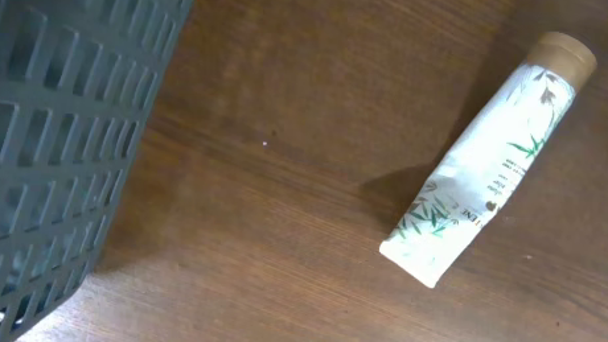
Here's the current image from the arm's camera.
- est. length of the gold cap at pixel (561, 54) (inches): 1.7
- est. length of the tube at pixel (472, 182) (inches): 8.1
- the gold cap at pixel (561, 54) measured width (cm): 2.7
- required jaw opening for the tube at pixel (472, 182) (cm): 5.8
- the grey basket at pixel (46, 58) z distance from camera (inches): 7.0
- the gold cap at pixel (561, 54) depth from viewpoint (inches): 11.9
